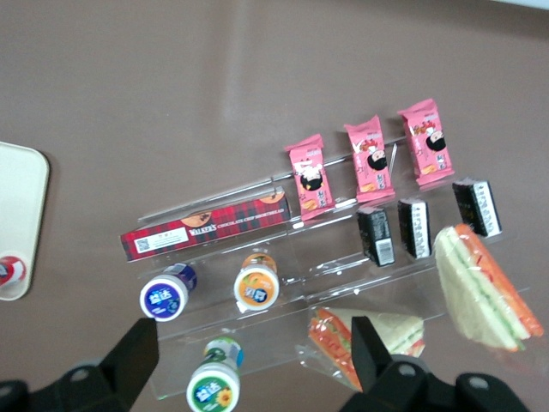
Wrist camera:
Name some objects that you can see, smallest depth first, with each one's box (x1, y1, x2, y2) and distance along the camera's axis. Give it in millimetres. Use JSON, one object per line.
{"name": "white bottle", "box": [186, 337, 244, 412], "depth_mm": 347}
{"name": "wrapped sandwich", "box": [435, 224, 544, 351], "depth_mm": 353}
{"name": "wrapped sandwich", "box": [309, 307, 425, 391], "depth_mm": 393}
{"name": "white bottle", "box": [140, 264, 196, 322], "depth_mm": 401}
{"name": "white bottle", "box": [233, 252, 280, 311], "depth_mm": 406}
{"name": "small black box", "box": [357, 206, 395, 267], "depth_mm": 425}
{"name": "small black box", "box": [398, 198, 431, 259], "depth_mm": 425}
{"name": "small black box", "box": [452, 179, 502, 237], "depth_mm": 427}
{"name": "red plaid box", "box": [120, 191, 291, 262], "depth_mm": 456}
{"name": "pink snack package", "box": [398, 99, 455, 186], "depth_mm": 493}
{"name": "pink snack package", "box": [284, 134, 334, 221], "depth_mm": 495}
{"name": "pink snack package", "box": [345, 115, 395, 203], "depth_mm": 498}
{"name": "red can", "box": [0, 256, 26, 286], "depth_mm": 544}
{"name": "white tray", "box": [0, 142, 49, 300], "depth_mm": 554}

